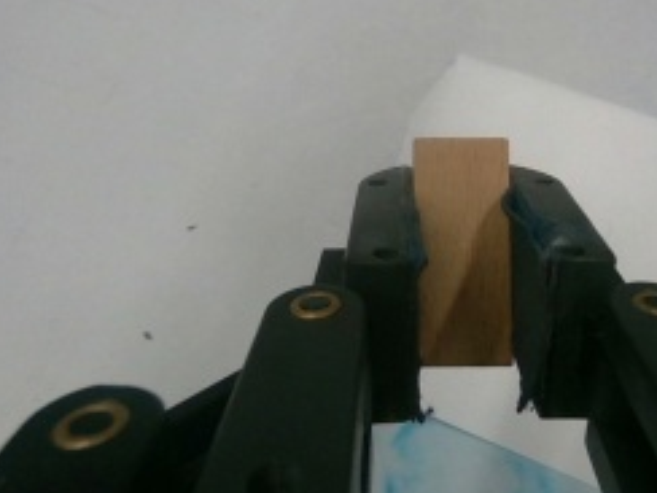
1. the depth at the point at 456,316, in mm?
99 mm, roughly.
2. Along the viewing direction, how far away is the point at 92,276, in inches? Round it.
About 8 in from the camera.
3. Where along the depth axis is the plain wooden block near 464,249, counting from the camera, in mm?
98 mm, roughly.
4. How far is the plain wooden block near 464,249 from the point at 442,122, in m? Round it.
About 0.10 m apart.
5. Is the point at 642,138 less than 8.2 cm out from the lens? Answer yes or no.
no
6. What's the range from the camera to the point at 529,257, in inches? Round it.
Around 3 in.
